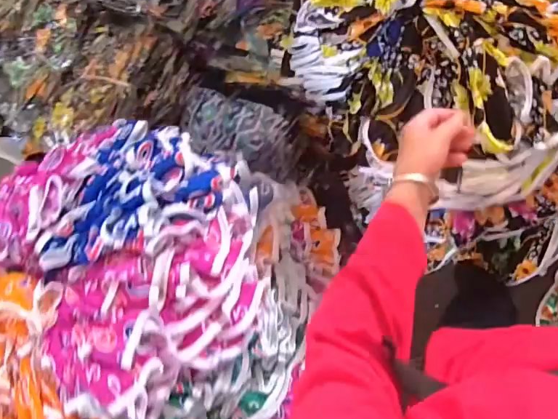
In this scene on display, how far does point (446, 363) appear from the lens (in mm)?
418

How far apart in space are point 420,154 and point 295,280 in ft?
1.317

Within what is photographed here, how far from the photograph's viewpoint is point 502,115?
56.6 cm

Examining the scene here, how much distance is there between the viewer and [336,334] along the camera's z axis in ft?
1.163

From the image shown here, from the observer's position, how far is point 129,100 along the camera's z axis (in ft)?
2.958

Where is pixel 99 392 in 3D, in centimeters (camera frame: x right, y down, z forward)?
(-23.3, 20.7, 48.6)

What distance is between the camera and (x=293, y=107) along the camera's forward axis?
1012 mm

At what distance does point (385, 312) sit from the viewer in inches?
14.34

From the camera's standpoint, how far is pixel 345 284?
0.388 m

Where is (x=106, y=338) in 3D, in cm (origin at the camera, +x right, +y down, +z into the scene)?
(-21.4, 14.2, 49.1)

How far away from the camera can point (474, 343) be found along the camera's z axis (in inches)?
17.03

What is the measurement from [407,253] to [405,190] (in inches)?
2.56

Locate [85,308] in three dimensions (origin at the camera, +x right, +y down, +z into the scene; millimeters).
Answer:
(-258, 115, 533)

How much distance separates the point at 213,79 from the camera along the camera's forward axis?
3.407ft
